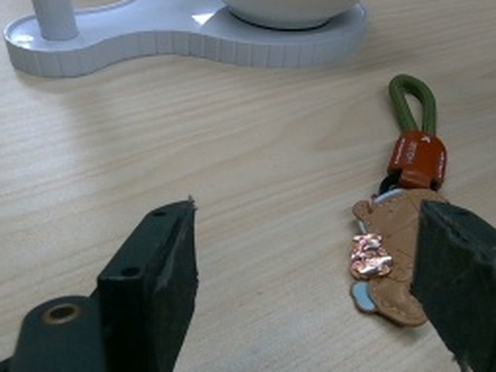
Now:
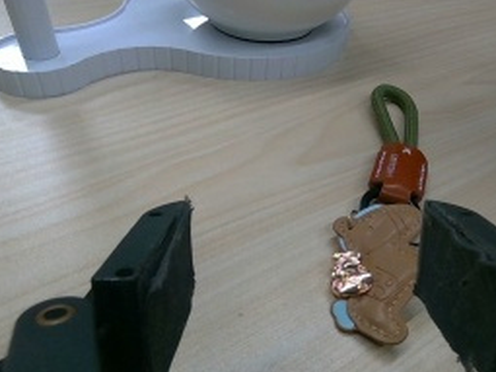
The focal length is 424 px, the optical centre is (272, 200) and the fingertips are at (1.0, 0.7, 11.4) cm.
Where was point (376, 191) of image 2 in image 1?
[395, 177]
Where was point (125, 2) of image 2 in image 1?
out of view
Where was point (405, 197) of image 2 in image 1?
[425, 184]
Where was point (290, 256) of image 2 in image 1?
[310, 237]
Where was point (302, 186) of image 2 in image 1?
[321, 170]
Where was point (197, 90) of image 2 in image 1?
[214, 75]
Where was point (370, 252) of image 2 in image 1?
[390, 235]
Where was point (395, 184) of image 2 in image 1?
[415, 170]
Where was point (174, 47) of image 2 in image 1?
[192, 32]
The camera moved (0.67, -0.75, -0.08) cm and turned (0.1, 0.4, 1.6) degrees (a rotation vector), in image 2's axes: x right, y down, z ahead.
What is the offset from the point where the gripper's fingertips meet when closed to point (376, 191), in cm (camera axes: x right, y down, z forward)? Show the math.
In image 1: (395, 177)
Lens distortion: small
With the camera's turn undone = (395, 177) rotated by (-0.1, -0.4, -1.6) degrees = (391, 174)
Shift in y = 174 - 191 = -17 px
Pixels from centre = 174 - 200 = -26 px
Depth = (focal length * move down - pixels from centre * move ahead) / shift = (424 * (-0.75) - (-26) * (-0.08)) / (-17) = (-318 - 2.08) / (-17) = -320.08 / (-17) = 18.8 cm
Right of the camera = (x - centre x) * depth / focal length = (376 - 272) * 18.8 / 424 = 4.6 cm
Down from the camera = (y - centre y) * depth / focal length = (191 - 200) * 18.8 / 424 = -0.4 cm
From the fingertips = (right, down, depth) - fingertips = (4.6, -0.4, 18.8) - (1.0, 0.7, 11.4) = (3.6, -1.1, 7.4) cm
If I closed now, would that point be between the fingertips? no
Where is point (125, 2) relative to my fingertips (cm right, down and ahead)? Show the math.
In image 1: out of view, so can't triangulate
Estimated depth: about 30.1 cm
Right of the camera: about -10.5 cm
Down from the camera: about -14.2 cm
From the fingertips = (right, down, depth) - fingertips = (-10.5, -14.2, 30.1) - (1.0, 0.7, 11.4) = (-11.5, -14.9, 18.7) cm
If I closed now, would that point be between the fingertips? no
